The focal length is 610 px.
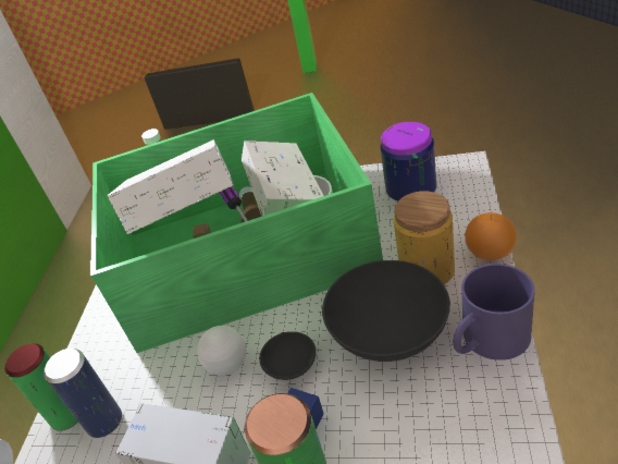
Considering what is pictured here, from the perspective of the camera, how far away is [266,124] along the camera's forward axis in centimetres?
106.6

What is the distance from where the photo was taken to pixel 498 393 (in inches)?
29.66

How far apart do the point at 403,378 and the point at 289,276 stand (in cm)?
22.0

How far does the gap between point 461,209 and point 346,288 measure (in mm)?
268

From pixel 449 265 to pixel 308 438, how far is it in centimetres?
35.5

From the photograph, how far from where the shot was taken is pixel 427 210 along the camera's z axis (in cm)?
83.5

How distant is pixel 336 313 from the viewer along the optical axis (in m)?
0.858

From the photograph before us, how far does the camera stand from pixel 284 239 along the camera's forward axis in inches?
33.48

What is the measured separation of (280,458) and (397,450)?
163 mm

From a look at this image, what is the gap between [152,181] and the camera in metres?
0.812

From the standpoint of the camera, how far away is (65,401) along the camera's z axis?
0.746 metres

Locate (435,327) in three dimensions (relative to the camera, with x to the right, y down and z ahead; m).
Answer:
(0.168, 0.126, 0.817)

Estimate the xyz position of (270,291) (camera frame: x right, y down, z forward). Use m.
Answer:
(-0.058, 0.089, 0.904)

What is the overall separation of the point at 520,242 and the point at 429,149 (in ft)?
4.127

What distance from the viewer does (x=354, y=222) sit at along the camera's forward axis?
86.7cm

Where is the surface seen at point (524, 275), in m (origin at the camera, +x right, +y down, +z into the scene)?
(0.267, 0.053, 0.769)

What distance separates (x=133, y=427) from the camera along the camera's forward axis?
70.8 centimetres
